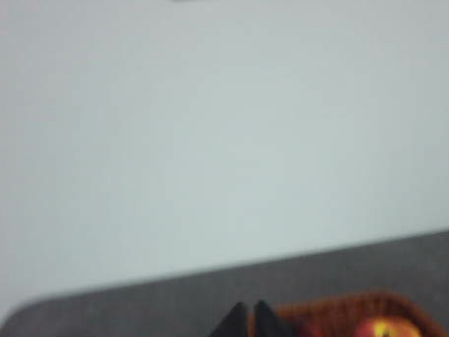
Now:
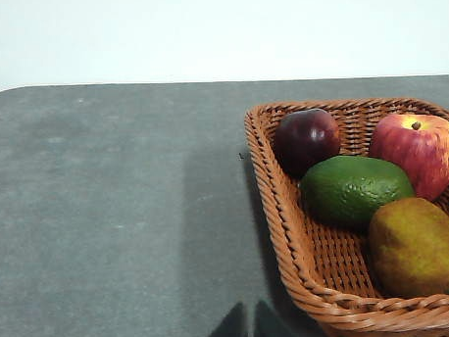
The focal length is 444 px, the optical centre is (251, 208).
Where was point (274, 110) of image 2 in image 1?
hidden
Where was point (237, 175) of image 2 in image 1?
out of view
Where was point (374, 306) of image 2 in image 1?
out of view
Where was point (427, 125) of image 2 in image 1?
[395, 335]
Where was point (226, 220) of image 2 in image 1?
out of view
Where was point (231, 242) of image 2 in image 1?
out of view
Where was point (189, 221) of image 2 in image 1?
out of view
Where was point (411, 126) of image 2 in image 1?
out of view
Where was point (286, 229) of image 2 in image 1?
out of view
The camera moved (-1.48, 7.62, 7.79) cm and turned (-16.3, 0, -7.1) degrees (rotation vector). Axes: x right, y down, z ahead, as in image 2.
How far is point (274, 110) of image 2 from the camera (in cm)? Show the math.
Same point in image 1: hidden, so can't triangulate
Depth by eye ≈ 43.2 cm
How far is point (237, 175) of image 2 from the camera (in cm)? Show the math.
Same point in image 1: out of view, so can't triangulate
Depth by eye ≈ 44.2 cm
